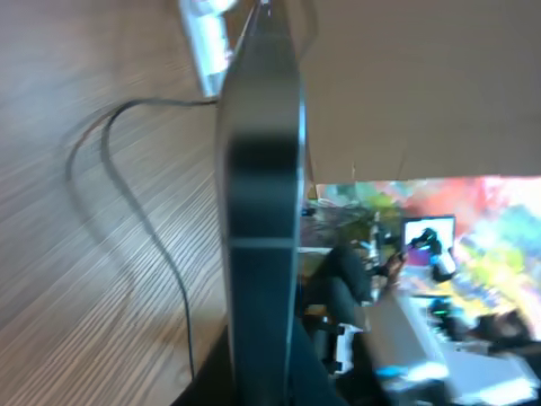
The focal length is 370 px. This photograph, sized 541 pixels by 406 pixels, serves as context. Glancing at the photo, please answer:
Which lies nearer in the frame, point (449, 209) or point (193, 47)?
point (193, 47)

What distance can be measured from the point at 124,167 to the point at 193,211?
13.0cm

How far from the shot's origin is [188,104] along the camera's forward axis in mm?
462

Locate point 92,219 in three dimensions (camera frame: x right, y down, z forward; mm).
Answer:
(-160, 15, 326)

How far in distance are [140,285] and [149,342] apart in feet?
0.220

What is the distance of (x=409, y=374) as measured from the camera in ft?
0.497

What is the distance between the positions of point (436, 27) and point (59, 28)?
0.684 meters

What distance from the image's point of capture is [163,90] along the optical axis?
417 mm

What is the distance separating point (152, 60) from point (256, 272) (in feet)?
1.335

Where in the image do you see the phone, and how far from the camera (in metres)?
(264,214), 0.046 metres

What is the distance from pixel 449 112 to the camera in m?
0.796

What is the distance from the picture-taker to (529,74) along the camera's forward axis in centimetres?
70.7

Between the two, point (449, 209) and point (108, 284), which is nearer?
point (108, 284)

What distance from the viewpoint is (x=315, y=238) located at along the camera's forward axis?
256.9cm

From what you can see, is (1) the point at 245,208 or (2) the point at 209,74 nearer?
(1) the point at 245,208

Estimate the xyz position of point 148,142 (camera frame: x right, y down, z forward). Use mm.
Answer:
(-133, -65, 393)

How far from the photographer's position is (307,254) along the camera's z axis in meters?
2.372

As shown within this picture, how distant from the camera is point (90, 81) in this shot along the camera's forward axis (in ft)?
1.059
